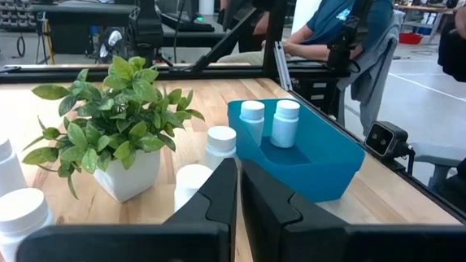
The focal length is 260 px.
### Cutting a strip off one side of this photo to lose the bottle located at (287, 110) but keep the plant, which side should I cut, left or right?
Right.

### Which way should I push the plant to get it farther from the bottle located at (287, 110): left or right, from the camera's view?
Left.

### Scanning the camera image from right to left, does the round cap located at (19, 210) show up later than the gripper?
Yes.

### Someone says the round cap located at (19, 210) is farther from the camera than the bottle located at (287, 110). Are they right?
No.

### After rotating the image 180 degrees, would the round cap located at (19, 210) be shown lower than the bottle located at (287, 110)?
No.

